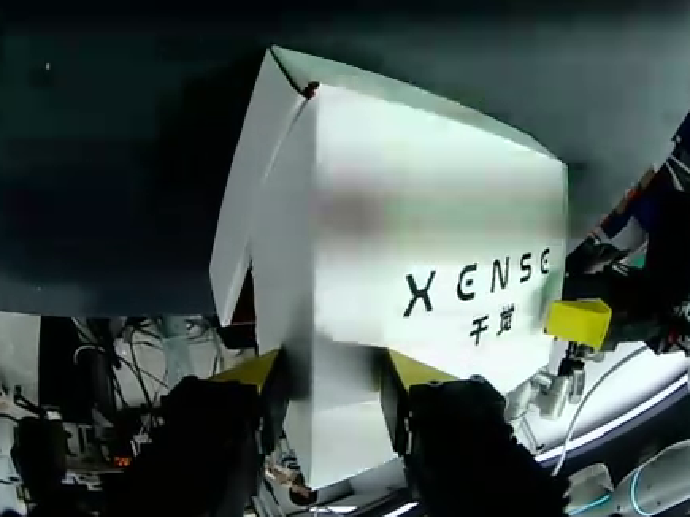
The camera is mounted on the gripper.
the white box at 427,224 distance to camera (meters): 0.137
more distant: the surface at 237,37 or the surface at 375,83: surface at 375,83
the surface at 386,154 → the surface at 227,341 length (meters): 0.997
